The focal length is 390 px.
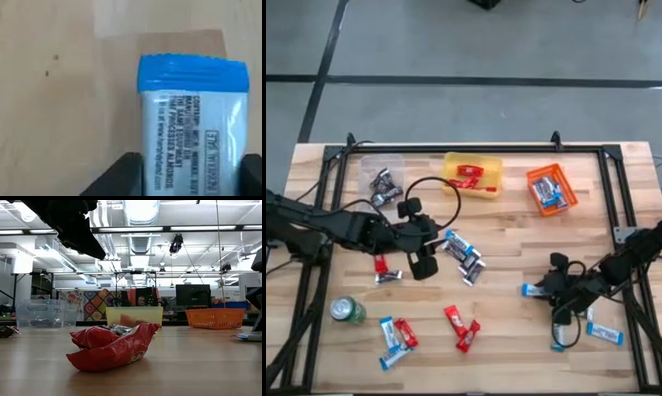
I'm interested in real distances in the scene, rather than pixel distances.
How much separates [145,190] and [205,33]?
2.05 inches

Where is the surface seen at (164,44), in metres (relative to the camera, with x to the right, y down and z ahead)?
(0.010, -0.016, 0.116)

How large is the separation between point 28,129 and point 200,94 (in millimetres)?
47

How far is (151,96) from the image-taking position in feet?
0.31

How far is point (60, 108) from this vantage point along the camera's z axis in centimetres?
10.9

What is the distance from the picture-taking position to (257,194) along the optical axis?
0.09m

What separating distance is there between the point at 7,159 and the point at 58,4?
50 millimetres

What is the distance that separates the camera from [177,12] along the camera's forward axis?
0.12m

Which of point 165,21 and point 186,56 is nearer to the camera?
point 186,56

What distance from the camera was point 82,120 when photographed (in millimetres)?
107

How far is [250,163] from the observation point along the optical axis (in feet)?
0.31

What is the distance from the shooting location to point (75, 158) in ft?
0.34

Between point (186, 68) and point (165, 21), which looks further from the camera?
point (165, 21)

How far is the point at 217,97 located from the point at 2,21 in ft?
0.23

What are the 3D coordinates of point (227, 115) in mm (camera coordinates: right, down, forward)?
(24, 4, 94)

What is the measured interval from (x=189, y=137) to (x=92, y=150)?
0.03 metres

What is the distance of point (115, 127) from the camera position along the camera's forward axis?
106 millimetres

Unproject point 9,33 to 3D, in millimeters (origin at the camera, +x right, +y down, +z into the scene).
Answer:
(-36, -19, 120)

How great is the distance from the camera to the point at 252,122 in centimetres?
10.4

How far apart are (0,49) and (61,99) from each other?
2.5 centimetres
